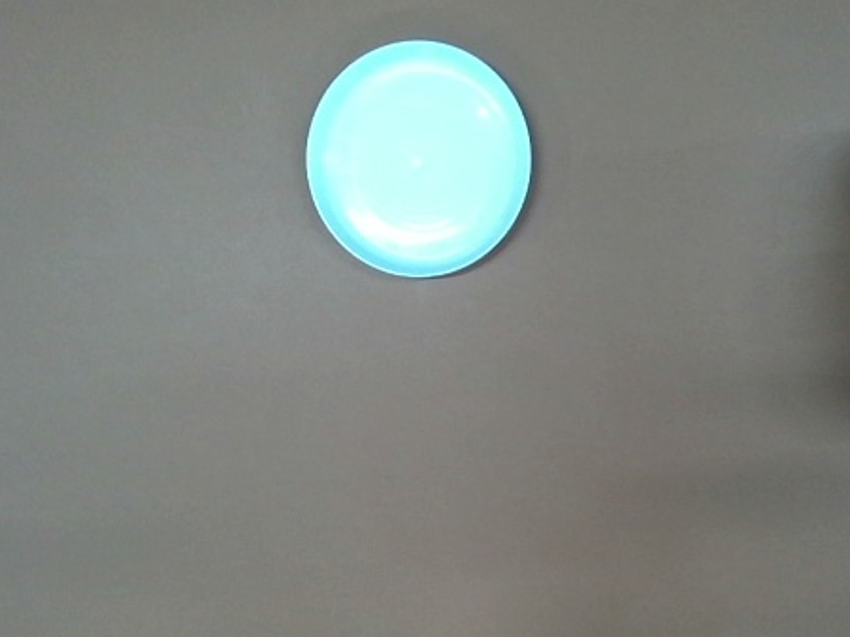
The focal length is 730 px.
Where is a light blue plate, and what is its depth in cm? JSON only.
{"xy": [417, 140], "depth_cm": 60.3}
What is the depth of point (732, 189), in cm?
60.1
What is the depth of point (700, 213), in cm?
60.6
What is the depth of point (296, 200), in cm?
62.2
